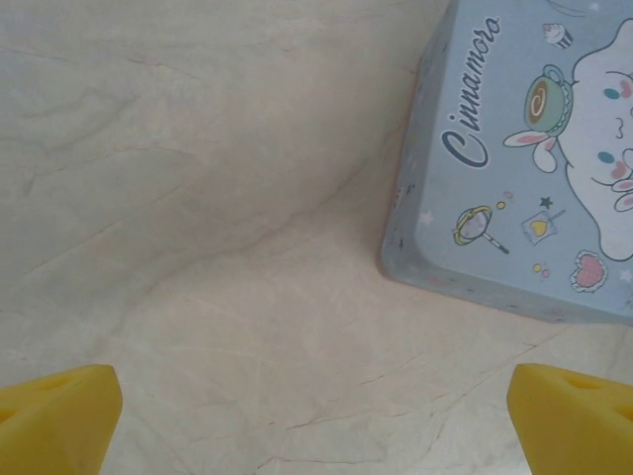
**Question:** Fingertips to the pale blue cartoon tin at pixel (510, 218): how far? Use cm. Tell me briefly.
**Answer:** 12.5 cm.

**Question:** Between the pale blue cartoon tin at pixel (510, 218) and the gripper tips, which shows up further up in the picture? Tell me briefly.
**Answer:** In the picture, the pale blue cartoon tin at pixel (510, 218) appears further up.

